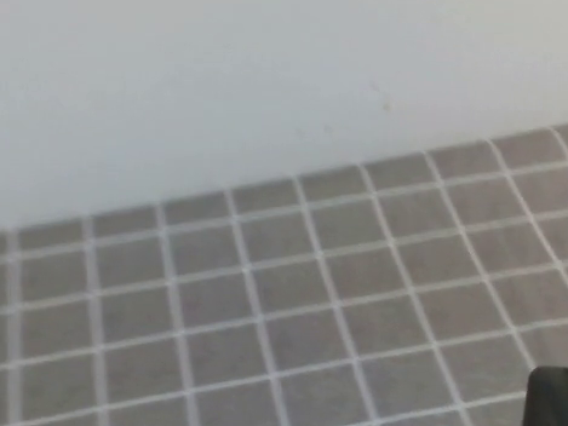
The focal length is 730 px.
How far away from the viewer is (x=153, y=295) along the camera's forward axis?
50.7 cm

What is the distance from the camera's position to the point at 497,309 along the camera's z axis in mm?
483

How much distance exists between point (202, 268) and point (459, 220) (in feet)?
0.63

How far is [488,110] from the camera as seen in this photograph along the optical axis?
0.56 metres

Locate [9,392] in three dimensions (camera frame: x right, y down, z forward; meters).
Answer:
(-0.172, 0.113, 0.460)

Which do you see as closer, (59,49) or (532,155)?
(59,49)

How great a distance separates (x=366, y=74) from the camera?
1.638ft

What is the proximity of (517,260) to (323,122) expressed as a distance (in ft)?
0.55

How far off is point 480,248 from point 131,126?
257mm

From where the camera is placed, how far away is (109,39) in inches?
16.92

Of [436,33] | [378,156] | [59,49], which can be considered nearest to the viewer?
[59,49]

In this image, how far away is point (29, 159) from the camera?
1.596ft

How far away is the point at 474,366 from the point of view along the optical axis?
452 millimetres

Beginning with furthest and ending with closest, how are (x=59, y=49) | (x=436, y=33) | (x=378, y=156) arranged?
(x=378, y=156) > (x=436, y=33) > (x=59, y=49)

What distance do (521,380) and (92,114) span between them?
0.31 m

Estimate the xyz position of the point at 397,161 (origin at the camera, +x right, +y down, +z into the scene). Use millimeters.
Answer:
(92, -41, 588)

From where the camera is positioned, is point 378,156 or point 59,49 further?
point 378,156

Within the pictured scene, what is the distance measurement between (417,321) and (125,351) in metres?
0.19

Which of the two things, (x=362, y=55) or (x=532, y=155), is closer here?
(x=362, y=55)

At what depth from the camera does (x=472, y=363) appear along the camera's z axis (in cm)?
45.4

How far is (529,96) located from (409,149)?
0.318 feet

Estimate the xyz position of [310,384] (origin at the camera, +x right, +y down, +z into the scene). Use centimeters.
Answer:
(1.7, 10.7, 45.0)

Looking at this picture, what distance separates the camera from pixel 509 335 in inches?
18.40
